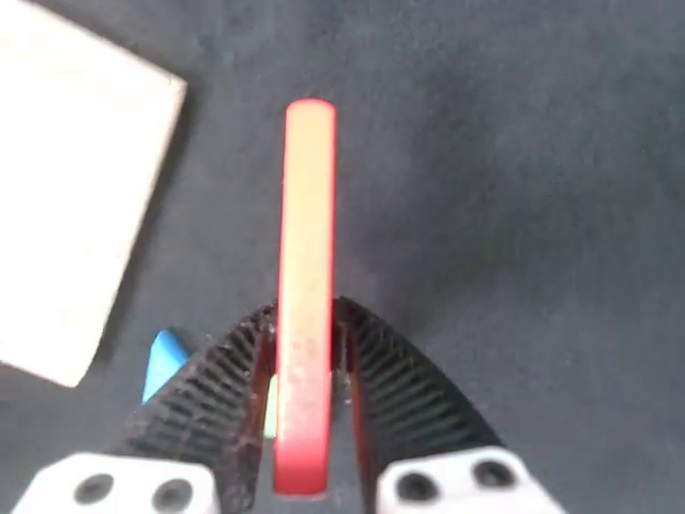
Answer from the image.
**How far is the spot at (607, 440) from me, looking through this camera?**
About 19.4 centimetres

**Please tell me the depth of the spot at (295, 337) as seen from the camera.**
About 10.1 centimetres

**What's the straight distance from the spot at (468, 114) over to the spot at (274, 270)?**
About 7.7 centimetres

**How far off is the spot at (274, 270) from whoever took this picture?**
About 16.1 centimetres

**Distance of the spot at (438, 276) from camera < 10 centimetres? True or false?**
False

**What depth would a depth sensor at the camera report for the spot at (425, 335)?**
About 17.1 centimetres

